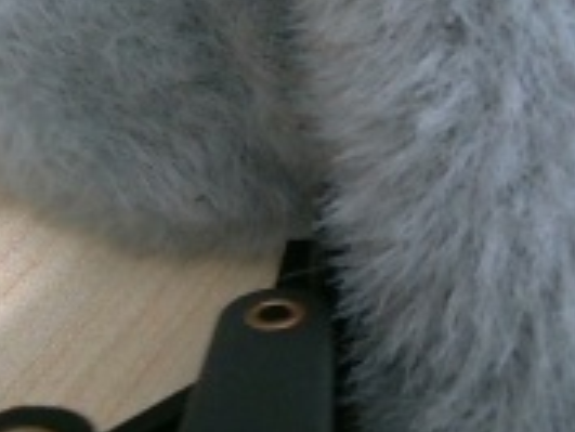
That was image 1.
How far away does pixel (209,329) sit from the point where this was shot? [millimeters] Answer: 99 mm
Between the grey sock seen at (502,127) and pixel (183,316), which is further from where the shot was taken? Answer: Pixel (183,316)
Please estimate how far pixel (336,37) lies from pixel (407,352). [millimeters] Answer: 31 mm
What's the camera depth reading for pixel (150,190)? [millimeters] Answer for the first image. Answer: 89 mm
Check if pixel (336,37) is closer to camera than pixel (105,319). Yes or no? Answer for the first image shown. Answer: Yes
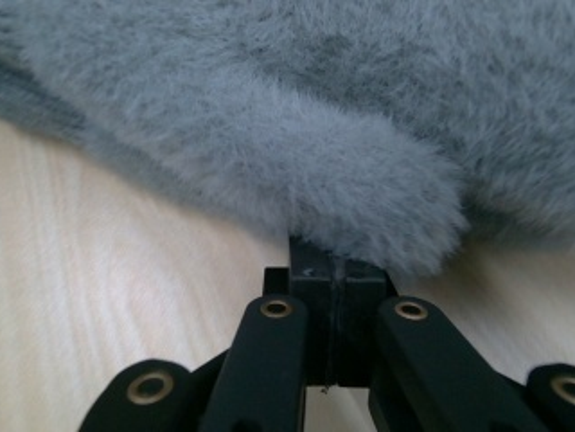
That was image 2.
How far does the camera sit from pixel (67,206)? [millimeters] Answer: 138 mm
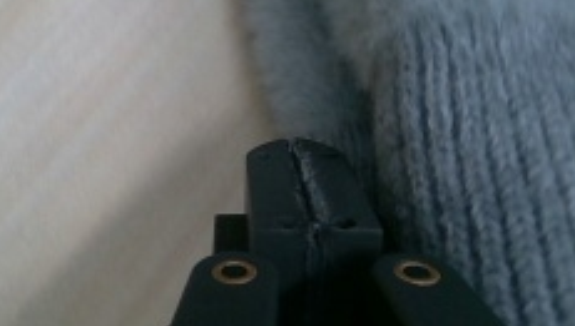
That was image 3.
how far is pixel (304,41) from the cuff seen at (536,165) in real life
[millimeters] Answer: 70 mm
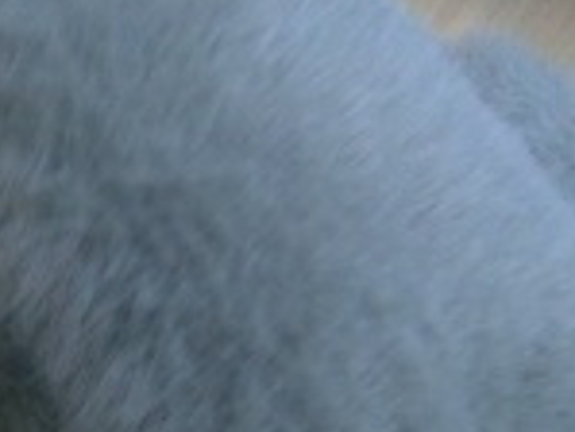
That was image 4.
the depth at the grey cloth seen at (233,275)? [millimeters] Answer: 82 mm
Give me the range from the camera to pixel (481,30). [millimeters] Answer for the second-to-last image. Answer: 100 mm
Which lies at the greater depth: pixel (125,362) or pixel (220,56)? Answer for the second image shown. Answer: Pixel (125,362)
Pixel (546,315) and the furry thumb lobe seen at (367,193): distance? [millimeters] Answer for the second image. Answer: 68 mm
